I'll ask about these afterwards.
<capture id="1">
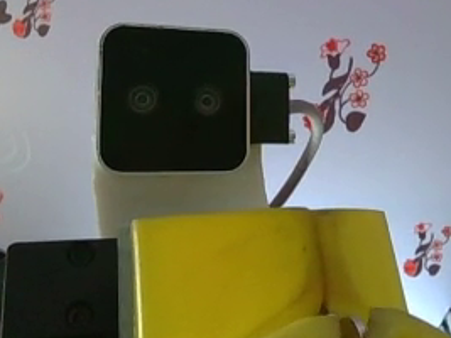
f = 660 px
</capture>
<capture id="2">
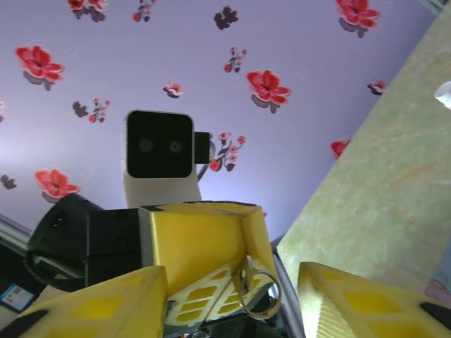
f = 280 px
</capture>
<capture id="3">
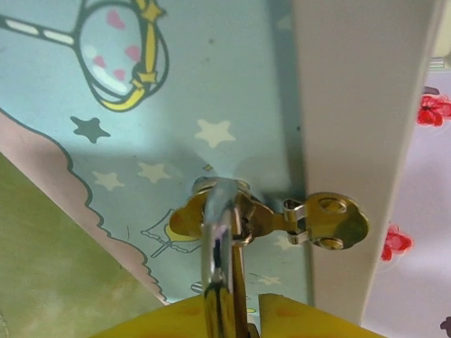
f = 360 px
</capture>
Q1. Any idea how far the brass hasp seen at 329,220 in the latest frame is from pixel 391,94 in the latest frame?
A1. 3 cm

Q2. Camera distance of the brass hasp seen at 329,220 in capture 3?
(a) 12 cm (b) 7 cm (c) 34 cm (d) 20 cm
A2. b

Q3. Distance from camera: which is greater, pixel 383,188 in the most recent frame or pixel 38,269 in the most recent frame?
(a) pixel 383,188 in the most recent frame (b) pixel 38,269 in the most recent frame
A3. b

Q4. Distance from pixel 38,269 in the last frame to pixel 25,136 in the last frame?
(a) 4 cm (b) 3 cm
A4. a

